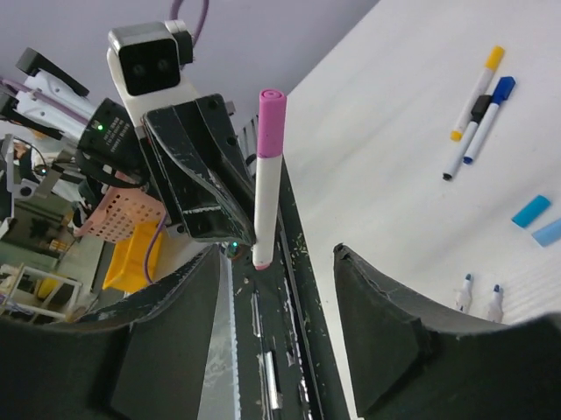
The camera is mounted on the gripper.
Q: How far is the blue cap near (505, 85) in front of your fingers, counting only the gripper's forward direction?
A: About 0.251 meters along the axis.
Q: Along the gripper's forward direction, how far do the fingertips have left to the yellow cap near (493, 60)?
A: 0.300 meters.
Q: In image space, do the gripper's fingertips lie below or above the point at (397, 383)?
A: In the camera image, the gripper's fingertips are above the point at (397, 383).
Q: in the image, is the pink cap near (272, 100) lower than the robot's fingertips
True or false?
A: False.
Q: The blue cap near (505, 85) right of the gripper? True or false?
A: True.
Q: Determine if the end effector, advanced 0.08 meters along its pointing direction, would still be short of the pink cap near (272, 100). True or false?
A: False.
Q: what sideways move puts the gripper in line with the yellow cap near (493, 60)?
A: I'd say 0.250 meters right.
